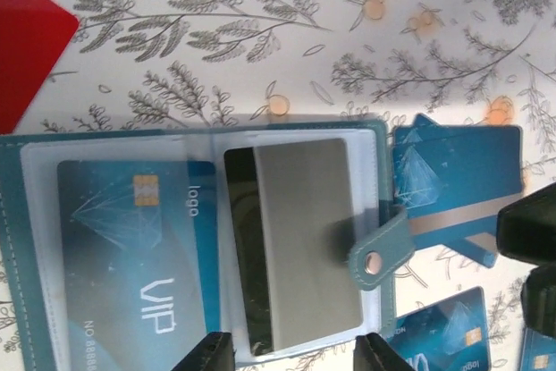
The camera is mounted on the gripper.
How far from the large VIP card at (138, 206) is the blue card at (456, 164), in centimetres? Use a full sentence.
In the real scene, the blue card at (456, 164) and the large VIP card at (138, 206) are separated by 15.7cm, point to point.
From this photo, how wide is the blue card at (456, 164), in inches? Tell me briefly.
The blue card at (456, 164) measures 2.3in across.
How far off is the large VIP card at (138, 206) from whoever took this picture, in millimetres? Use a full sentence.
The large VIP card at (138, 206) has a depth from the camera of 138mm.
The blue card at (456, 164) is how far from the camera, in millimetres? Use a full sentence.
The z-distance from the camera to the blue card at (456, 164) is 201mm.
